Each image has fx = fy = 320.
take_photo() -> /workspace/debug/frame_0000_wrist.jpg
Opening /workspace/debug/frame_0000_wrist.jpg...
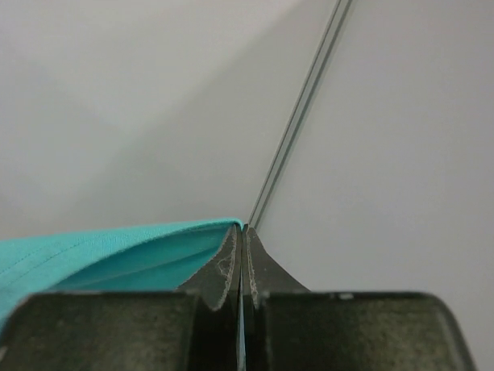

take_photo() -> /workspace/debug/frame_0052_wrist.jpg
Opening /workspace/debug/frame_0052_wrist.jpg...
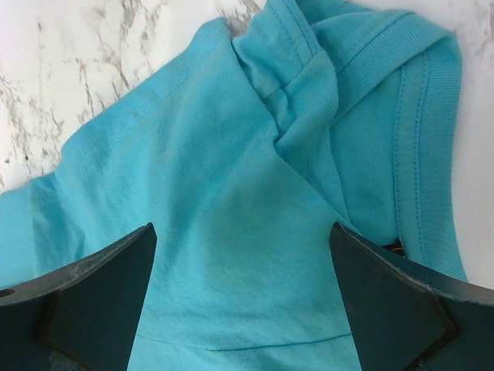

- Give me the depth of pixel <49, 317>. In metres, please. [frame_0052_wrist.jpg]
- Approx. 0.070 meters
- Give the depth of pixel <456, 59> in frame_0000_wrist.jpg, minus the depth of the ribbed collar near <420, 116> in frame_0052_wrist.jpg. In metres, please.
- 0.303 meters
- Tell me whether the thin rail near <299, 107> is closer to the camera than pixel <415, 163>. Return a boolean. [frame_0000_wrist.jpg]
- False
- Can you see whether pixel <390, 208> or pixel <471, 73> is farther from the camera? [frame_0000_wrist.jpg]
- Pixel <390, 208>
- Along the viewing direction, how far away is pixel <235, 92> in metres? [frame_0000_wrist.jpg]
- Approx. 0.721 meters
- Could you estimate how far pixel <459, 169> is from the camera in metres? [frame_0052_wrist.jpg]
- Approx. 0.135 meters
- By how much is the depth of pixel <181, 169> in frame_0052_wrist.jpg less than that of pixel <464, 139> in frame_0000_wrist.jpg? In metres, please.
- 0.252 meters
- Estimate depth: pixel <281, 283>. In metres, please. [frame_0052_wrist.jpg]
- Approx. 0.152 meters
